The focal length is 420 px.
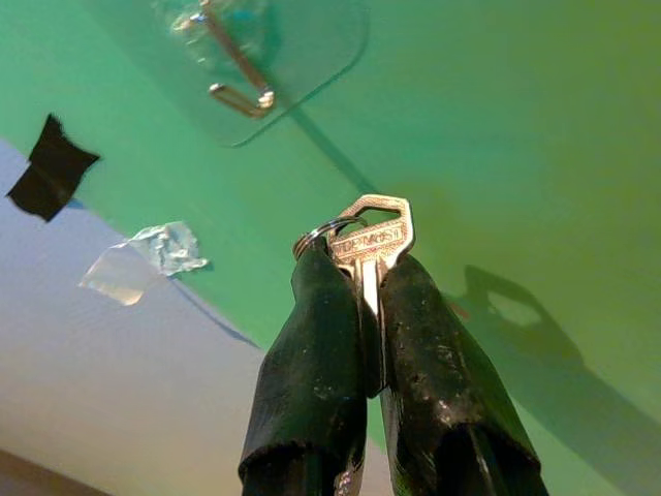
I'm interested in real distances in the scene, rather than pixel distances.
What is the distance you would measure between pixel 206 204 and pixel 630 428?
193mm

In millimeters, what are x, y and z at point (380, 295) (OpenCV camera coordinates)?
(10, 11, 87)

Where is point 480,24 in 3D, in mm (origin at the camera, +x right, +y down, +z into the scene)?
(33, -48, 92)

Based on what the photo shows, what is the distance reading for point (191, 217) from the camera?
158 mm

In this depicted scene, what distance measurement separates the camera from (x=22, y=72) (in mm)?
130

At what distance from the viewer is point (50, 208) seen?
177 mm

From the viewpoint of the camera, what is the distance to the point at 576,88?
3.81 inches

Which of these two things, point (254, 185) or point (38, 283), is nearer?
point (254, 185)

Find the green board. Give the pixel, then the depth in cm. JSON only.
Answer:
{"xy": [496, 155], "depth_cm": 11.0}

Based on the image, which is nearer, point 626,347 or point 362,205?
point 362,205

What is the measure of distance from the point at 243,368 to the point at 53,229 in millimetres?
123

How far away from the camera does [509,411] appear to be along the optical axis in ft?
0.200

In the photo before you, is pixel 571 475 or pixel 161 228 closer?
pixel 161 228

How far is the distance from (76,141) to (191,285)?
0.077m

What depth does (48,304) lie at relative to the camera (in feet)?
0.825

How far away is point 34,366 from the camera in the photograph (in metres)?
0.340

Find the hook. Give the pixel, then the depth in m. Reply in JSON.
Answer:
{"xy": [244, 64], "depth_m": 0.110}

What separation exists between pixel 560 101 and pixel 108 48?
120 millimetres

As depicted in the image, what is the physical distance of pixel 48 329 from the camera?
0.279 meters

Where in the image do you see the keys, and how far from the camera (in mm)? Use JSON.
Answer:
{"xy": [367, 241], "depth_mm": 104}
